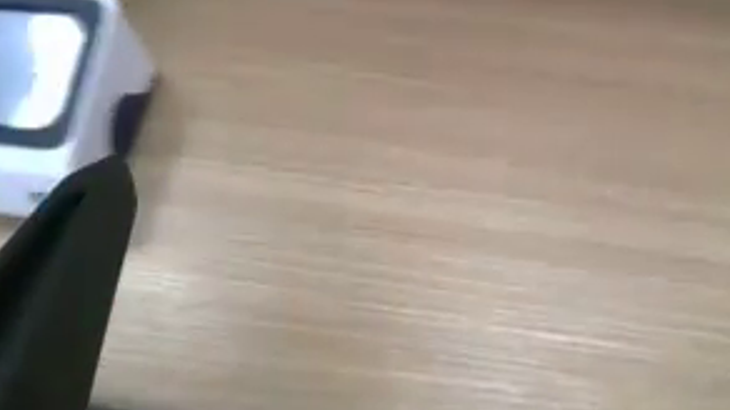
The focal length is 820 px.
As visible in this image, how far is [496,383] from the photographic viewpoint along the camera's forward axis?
39.4cm

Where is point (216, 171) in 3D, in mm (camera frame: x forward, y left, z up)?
(462, 82, 19)

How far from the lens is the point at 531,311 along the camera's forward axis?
409mm

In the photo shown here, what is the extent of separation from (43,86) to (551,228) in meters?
0.272

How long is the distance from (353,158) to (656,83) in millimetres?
177

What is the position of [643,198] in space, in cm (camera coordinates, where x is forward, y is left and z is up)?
(43.2, -14.8, 0.3)

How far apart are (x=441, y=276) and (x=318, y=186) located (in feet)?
0.280

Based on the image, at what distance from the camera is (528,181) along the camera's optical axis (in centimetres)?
44.2

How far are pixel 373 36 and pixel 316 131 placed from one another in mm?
74

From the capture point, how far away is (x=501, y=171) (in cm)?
44.6

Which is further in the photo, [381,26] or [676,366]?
[381,26]

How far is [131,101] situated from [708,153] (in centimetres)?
32.3

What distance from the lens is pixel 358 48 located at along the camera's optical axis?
493mm

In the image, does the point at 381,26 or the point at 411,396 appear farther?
the point at 381,26

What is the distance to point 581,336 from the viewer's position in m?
0.401

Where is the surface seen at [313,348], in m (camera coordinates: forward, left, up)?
(0.410, 0.025, -0.072)

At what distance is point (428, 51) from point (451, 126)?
0.177 ft

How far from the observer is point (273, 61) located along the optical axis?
0.494 m

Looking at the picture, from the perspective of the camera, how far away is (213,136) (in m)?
0.472

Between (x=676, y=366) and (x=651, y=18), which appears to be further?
(x=651, y=18)

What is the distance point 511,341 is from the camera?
1.320ft
